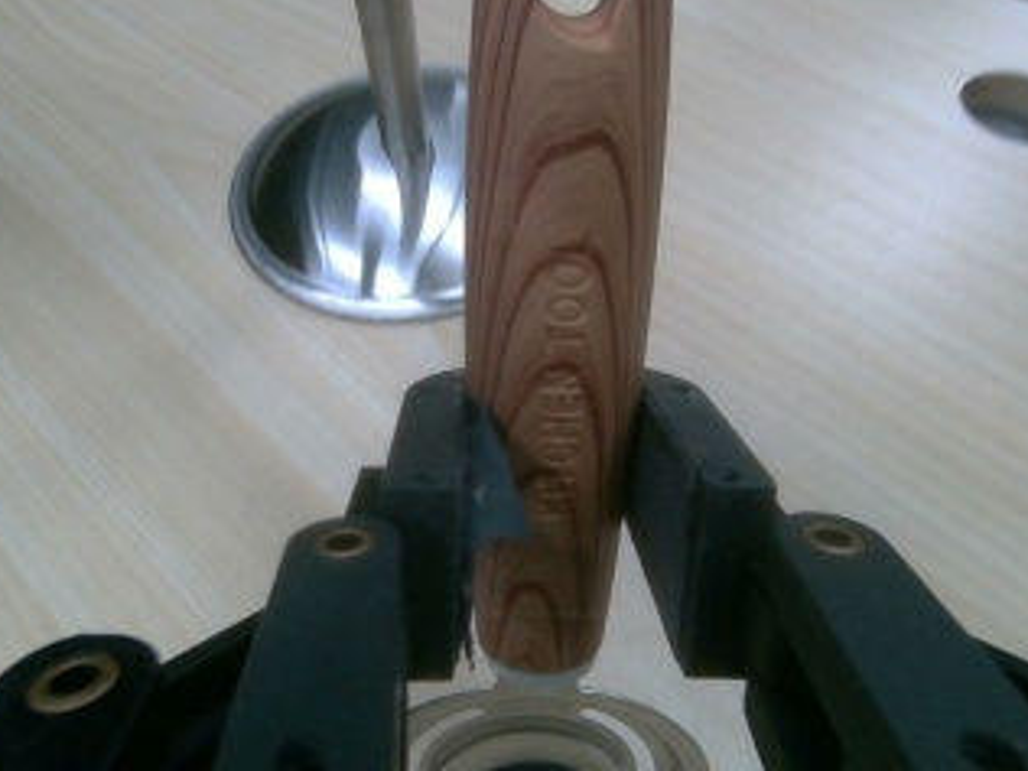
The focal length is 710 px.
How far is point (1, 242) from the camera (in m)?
0.285
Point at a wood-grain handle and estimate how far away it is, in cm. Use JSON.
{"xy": [567, 73], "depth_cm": 7.6}
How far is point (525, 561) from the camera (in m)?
0.098
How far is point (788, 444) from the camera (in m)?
0.218
